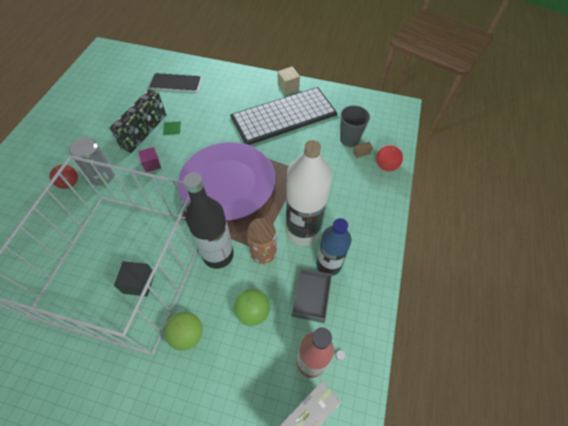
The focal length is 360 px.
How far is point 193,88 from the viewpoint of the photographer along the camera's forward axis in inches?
45.80

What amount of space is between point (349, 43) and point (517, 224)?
167.7 centimetres

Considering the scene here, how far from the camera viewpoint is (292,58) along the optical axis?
257.2cm

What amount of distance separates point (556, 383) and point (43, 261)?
6.250ft

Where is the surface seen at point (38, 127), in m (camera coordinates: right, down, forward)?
(-0.727, -0.254, 1.080)

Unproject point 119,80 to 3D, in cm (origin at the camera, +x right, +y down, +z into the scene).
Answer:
(-53.8, -43.4, 119.1)

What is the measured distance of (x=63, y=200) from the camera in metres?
0.95

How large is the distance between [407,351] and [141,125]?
4.474 feet

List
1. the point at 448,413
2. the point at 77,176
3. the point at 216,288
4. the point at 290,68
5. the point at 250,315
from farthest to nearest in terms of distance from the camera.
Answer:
1. the point at 448,413
2. the point at 290,68
3. the point at 77,176
4. the point at 216,288
5. the point at 250,315

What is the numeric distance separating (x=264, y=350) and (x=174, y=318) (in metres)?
0.20

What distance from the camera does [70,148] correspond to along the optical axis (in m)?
0.88

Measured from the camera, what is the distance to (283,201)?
3.130ft

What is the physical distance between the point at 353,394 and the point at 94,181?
2.647 feet

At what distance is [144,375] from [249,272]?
0.30 m

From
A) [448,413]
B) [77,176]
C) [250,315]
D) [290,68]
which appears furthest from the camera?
[448,413]

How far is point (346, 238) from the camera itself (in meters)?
0.72

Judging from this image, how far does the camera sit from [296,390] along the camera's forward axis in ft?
2.38

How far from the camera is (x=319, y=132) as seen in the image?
108.2 centimetres

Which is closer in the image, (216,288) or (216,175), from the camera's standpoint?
(216,288)

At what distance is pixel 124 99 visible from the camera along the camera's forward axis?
114.4cm

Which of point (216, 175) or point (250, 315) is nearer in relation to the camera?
point (250, 315)

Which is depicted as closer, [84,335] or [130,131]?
[84,335]

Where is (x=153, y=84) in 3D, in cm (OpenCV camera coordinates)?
(-41.7, -41.2, 117.0)
